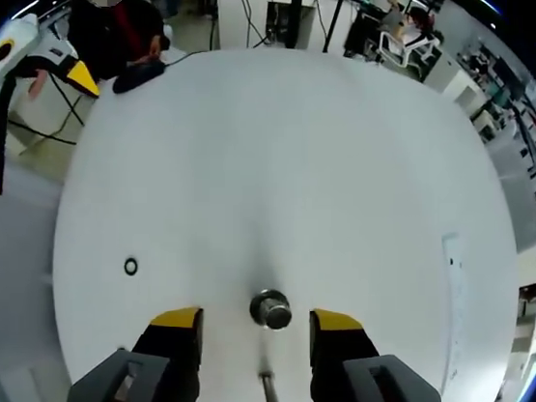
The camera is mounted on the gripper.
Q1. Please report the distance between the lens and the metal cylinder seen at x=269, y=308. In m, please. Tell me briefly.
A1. Somewhere near 0.121 meters.

